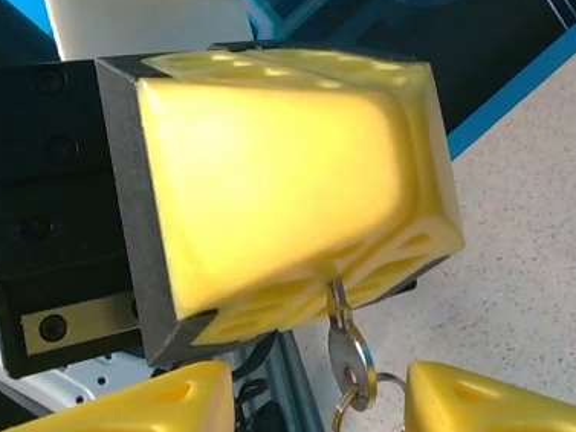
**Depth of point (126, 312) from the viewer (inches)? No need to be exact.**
The depth is 6 in.

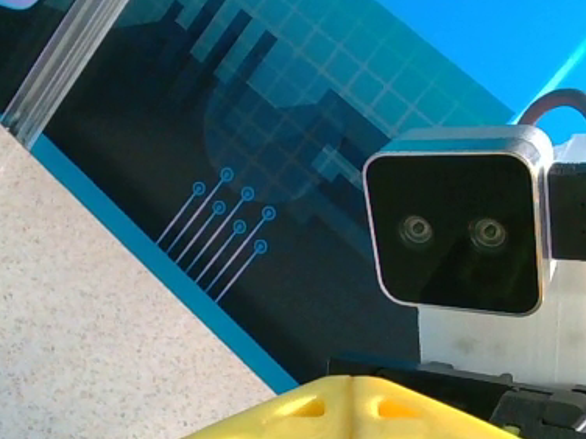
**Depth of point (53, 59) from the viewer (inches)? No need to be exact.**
The depth is 32 in.

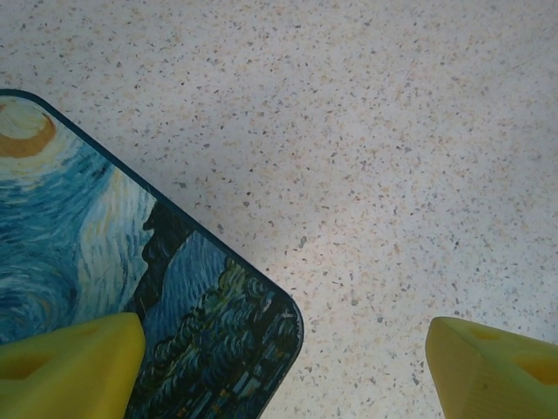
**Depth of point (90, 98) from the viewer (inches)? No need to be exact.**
The depth is 8 in.

